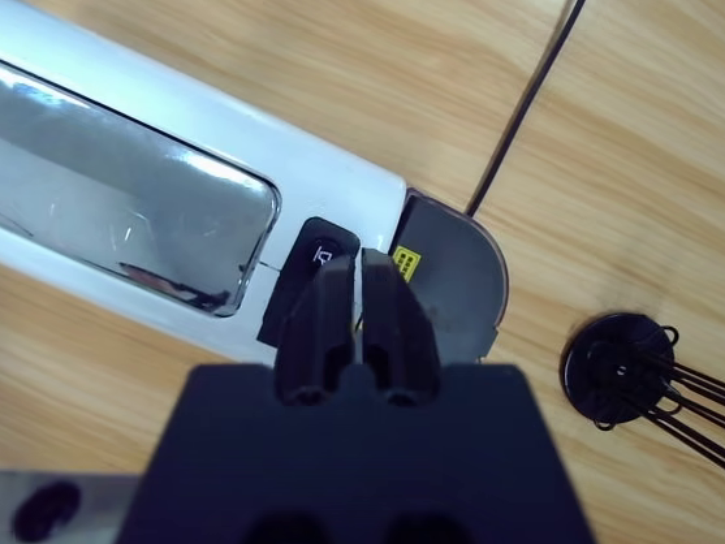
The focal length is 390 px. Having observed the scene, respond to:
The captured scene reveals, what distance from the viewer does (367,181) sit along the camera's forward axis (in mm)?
144

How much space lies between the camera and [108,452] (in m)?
0.359

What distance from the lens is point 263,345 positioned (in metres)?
0.136

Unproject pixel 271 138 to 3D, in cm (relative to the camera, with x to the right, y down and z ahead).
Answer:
(-3.3, -4.8, 13.9)

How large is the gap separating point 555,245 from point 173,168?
0.336m

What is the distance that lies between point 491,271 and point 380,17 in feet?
0.852

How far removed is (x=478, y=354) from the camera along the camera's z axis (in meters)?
0.192

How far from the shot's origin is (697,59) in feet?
1.134

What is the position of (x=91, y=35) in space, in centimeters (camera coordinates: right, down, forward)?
(-10.1, -8.8, 14.1)

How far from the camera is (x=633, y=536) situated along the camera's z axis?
40.6 cm

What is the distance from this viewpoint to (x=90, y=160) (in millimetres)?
123

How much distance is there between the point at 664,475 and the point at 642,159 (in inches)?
12.80

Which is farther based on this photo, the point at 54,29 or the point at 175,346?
the point at 175,346

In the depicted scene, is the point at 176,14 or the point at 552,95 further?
the point at 552,95

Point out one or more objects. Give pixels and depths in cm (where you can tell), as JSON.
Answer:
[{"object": "black wire stand", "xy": [620, 370]}, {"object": "cable", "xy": [530, 93]}, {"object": "white coffee machine", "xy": [100, 182], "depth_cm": 12.3}, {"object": "black button", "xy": [301, 280]}]

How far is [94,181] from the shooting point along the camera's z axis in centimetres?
12.3

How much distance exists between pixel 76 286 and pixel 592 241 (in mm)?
391

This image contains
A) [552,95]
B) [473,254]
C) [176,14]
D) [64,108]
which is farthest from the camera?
[552,95]
